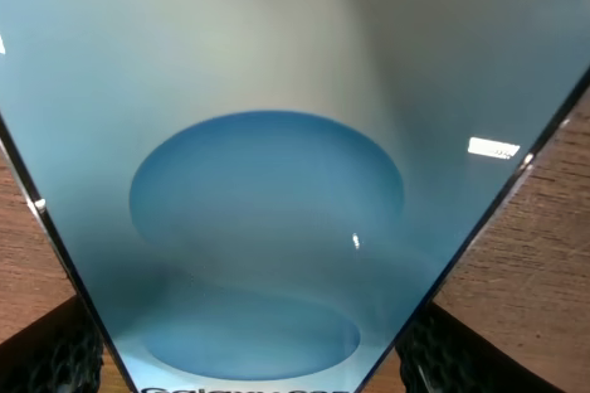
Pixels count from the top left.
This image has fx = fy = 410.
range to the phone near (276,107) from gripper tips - 58 mm
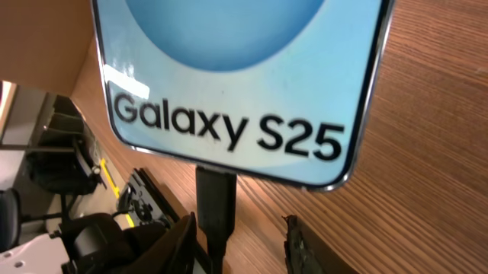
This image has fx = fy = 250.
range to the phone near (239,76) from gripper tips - 62 mm
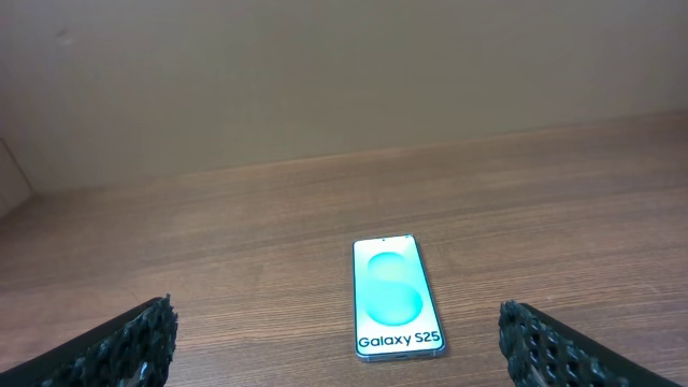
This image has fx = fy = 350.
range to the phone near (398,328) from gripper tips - 210 mm
